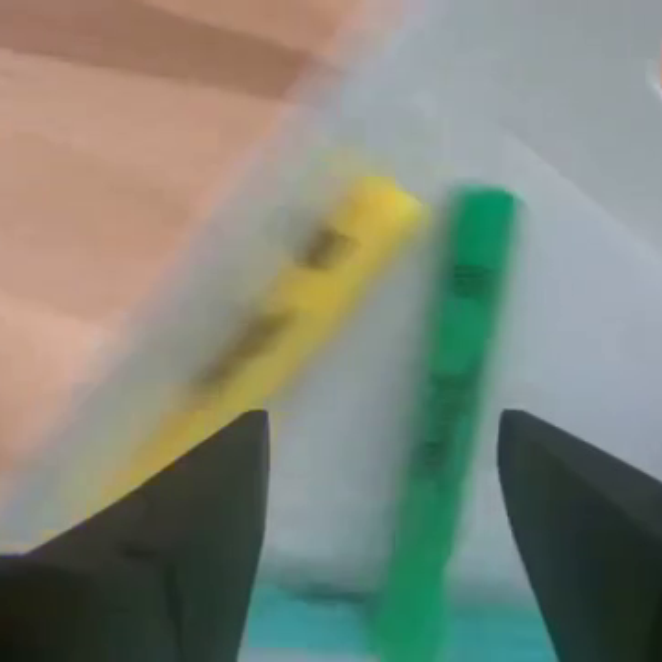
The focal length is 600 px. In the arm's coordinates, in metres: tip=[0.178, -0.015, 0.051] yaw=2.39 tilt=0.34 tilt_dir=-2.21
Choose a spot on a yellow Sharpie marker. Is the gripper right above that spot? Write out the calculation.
Yellow Sharpie marker: pixel (309, 300)
Going straight down, the gripper lands at: (375, 390)
Gap right in the image ≈ -0.019 m
Gap up in the image ≈ 0.026 m
Image right, in the arm's axes = (cos(yaw), sin(yaw)) = (cos(2.39), sin(2.39)) = (-0.731, 0.683)
Image up, in the arm's axes = (-sin(yaw), cos(yaw)) = (-0.683, -0.731)
Move = gap right · image right + gap up · image up = -0.019 · (-0.731, 0.683) + 0.026 · (-0.683, -0.731) = (-0.004, -0.032) m
Target = tip + move = (0.178, -0.015) + (-0.004, -0.032) = (0.174, -0.047) m
Distance to move = √((-0.004)² + (-0.032)²) = 0.032 m
Lined up (within 0.02 m)? 0.032 ≥ 0.02, so no
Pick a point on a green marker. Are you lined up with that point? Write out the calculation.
Green marker: pixel (412, 600)
Going straight down, the gripper lands at: (375, 390)
Gap right in the image ≈ 0.011 m
Gap up in the image ≈ -0.061 m
Image right, in the arm's axes = (cos(yaw), sin(yaw)) = (cos(2.39), sin(2.39)) = (-0.731, 0.683)
Image up, in the arm's axes = (-sin(yaw), cos(yaw)) = (-0.683, -0.731)
Move = gap right · image right + gap up · image up = 0.011 · (-0.731, 0.683) + (-0.061) · (-0.683, -0.731) = (0.034, 0.052) m
Target = tip + move = (0.178, -0.015) + (0.034, 0.052) = (0.212, 0.037) m
Distance to move = √(0.034² + 0.052²) = 0.062 m
Lined up (within 0.02 m)? 0.062 ≥ 0.02, so no
